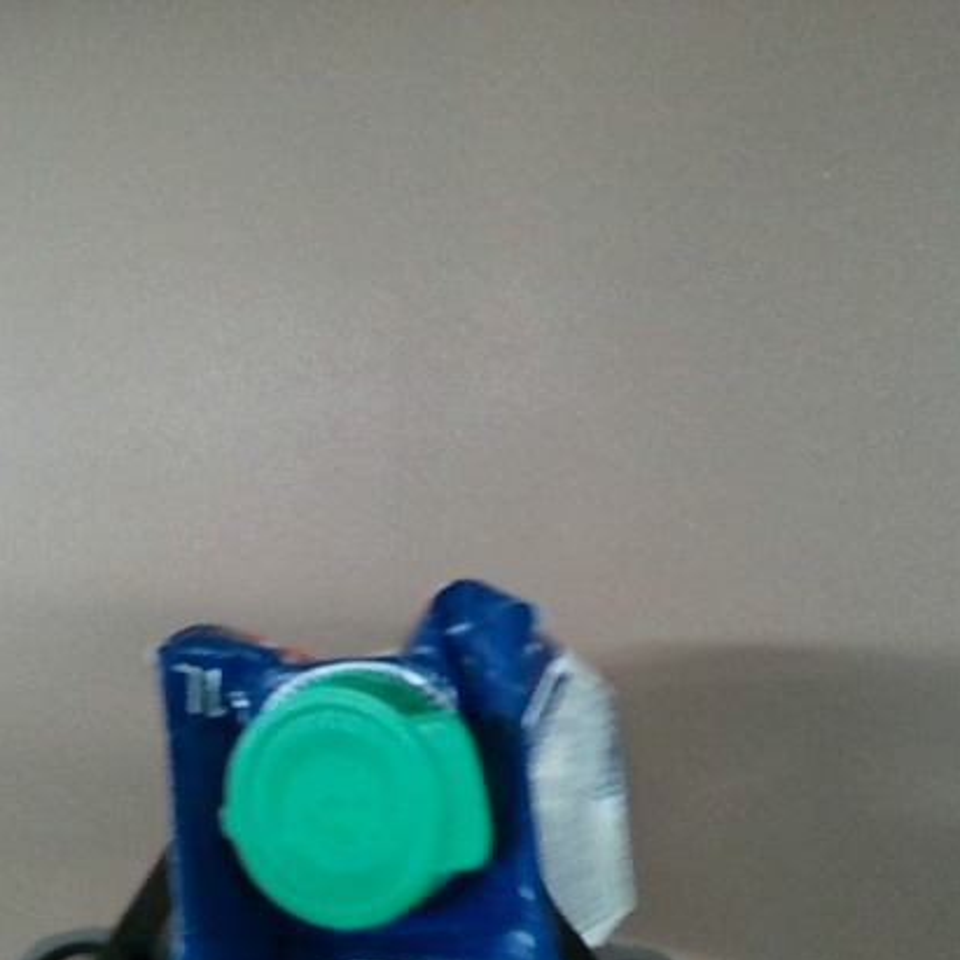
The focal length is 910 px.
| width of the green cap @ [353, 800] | 31 mm. |
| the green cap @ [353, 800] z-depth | 106 mm. |
